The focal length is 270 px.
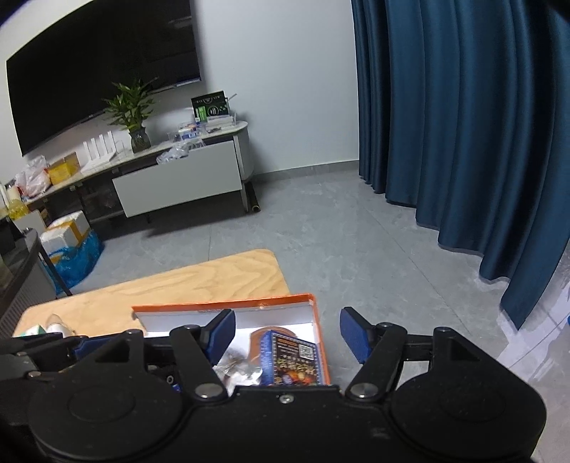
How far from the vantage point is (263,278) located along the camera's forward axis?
1.268 feet

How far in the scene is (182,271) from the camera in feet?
1.37

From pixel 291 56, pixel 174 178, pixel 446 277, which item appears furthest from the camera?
pixel 291 56

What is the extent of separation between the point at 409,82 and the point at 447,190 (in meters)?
0.52

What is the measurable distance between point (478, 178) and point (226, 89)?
4.433 ft

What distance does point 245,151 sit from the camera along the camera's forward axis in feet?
4.12

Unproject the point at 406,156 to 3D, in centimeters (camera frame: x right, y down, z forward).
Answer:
(58.3, -45.5, 114.3)

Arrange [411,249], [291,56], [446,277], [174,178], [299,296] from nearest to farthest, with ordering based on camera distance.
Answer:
[299,296] < [446,277] < [411,249] < [174,178] < [291,56]

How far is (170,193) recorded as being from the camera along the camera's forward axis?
113.0cm

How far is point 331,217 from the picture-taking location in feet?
4.19

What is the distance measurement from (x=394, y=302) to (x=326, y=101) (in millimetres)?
1247

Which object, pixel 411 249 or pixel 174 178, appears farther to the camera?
pixel 174 178

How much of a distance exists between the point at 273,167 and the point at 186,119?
642 mm

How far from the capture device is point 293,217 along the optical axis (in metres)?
1.31

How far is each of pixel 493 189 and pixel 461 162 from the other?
6.14 inches

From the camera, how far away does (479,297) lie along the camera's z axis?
29.11 inches

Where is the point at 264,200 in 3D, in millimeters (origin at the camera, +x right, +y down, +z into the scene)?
(-129, -284, 1496)

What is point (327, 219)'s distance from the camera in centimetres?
126.4

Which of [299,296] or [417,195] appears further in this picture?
[417,195]

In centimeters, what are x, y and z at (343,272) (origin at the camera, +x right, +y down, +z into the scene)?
(20.4, 8.1, 94.7)

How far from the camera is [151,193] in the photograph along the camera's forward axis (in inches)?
43.47

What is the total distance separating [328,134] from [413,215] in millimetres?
759

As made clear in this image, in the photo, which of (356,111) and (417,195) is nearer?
(417,195)
